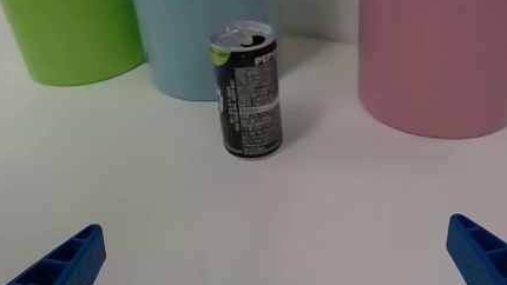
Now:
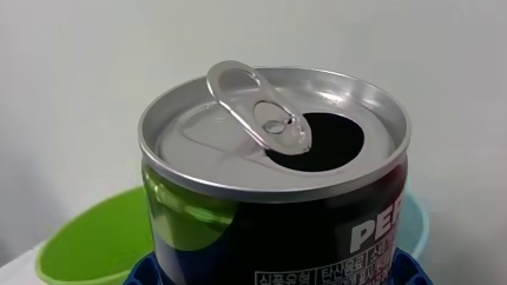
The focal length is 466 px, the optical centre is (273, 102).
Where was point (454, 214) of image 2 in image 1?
out of view
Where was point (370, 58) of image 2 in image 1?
out of view
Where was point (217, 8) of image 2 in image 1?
out of view
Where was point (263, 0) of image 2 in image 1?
out of view
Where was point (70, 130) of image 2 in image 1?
out of view
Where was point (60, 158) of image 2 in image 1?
out of view
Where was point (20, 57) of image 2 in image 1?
out of view
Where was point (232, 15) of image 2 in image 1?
out of view
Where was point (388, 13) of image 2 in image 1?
out of view
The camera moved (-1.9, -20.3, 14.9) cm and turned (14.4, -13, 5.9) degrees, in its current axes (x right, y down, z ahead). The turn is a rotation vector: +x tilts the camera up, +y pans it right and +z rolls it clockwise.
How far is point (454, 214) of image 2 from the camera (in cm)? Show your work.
Same point in image 1: out of view, so can't triangulate
Depth ≈ 39.7 cm
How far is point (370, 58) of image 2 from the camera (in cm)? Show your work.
Same point in image 1: out of view, so can't triangulate
Depth ≈ 39.0 cm
